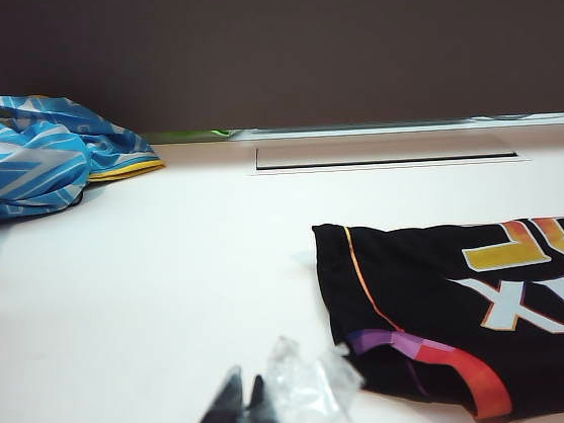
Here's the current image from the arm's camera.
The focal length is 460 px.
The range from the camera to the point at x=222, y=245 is 46.4 centimeters.
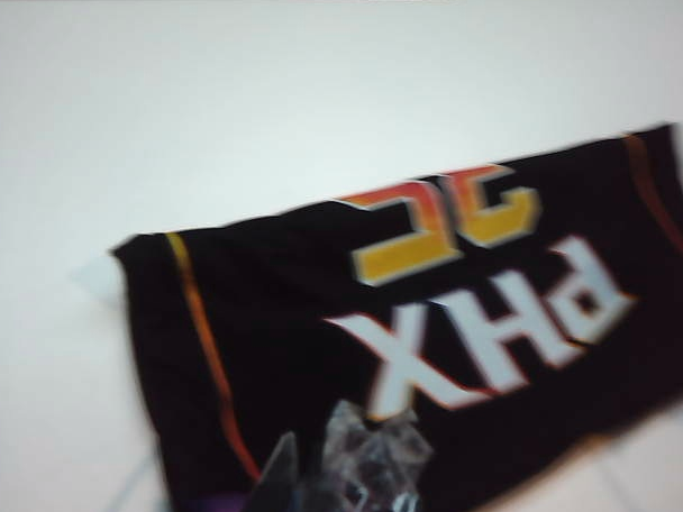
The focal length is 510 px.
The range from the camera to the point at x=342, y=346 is 28.9 centimeters.
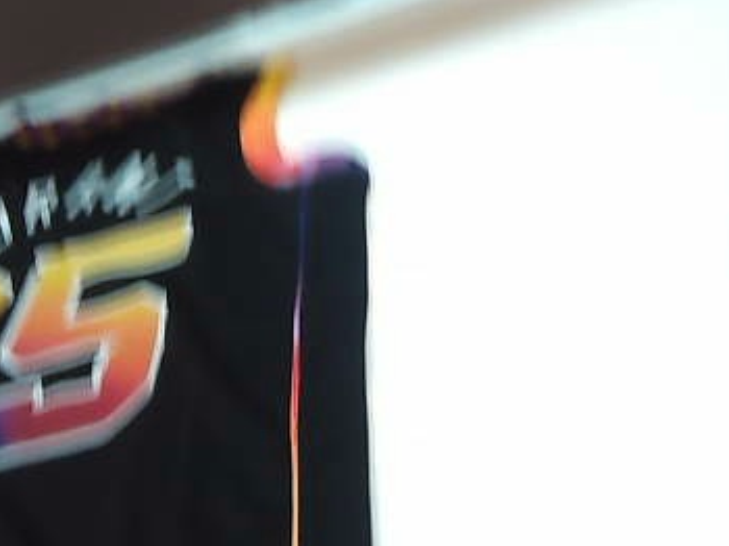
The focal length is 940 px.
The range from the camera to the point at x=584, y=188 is 44.3 centimeters.
